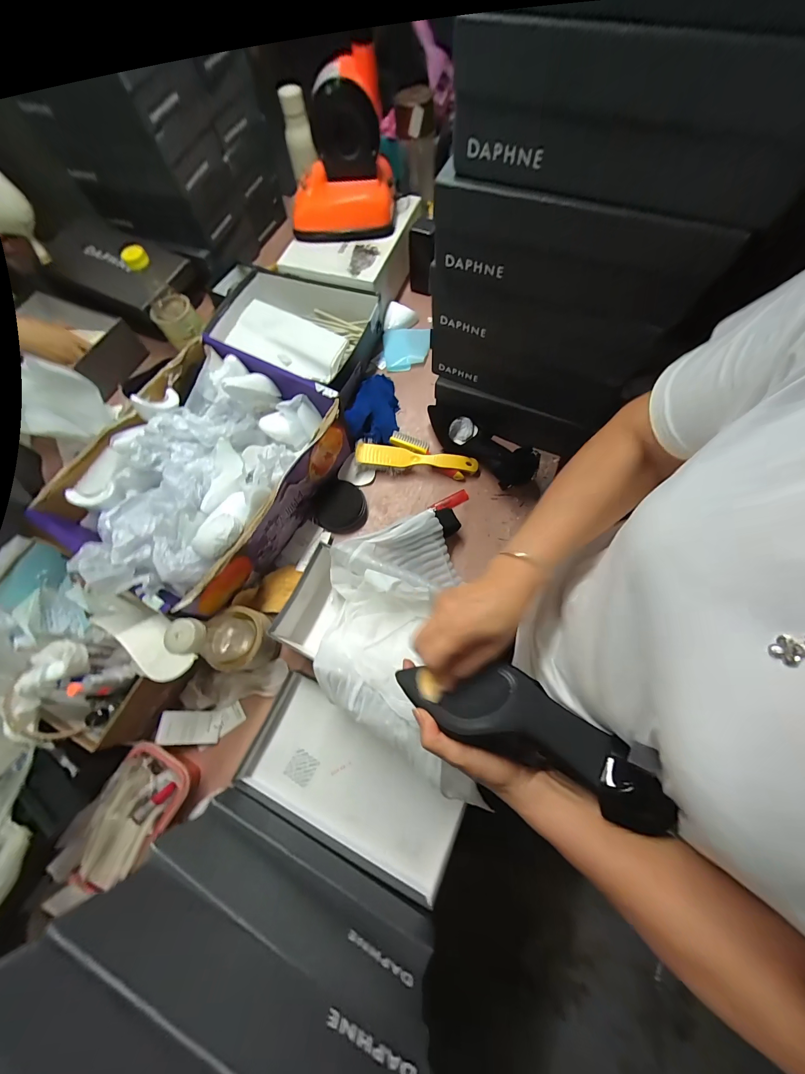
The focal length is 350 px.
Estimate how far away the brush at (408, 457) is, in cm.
64.3
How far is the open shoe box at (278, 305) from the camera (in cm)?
75.3
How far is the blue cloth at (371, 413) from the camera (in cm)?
69.0
